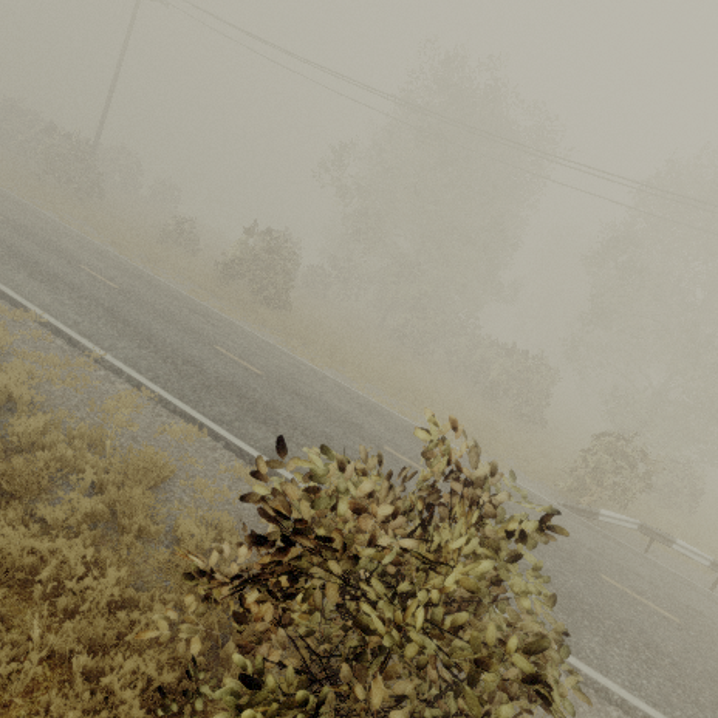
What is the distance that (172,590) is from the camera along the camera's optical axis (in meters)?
5.90

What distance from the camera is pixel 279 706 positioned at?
9.77ft

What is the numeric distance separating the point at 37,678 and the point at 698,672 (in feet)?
33.6

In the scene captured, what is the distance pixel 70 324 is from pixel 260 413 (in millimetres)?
4951

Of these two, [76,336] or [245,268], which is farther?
[245,268]

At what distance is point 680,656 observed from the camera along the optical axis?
8.44 m

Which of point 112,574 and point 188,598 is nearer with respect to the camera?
point 188,598

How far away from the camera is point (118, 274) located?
17863 millimetres

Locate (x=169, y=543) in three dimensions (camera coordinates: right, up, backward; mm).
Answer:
(-2537, -2523, -6743)

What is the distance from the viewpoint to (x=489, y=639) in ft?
9.04

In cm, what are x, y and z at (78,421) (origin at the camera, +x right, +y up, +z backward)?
(-471, -110, -873)

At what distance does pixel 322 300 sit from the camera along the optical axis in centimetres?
3296

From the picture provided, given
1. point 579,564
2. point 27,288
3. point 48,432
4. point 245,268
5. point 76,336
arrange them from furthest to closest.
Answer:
1. point 245,268
2. point 27,288
3. point 76,336
4. point 579,564
5. point 48,432

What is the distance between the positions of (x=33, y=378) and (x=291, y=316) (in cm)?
1422

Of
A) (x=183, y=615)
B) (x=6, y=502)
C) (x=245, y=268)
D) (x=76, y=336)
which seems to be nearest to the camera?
(x=183, y=615)

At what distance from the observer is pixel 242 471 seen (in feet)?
29.4

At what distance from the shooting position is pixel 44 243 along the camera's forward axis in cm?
1760

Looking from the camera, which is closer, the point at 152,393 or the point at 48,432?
the point at 48,432

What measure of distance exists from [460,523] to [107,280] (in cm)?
1620

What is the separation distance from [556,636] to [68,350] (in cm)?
1108

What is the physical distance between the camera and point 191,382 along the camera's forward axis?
38.2 feet

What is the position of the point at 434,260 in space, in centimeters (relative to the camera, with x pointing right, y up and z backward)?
(455, 572, -2961)
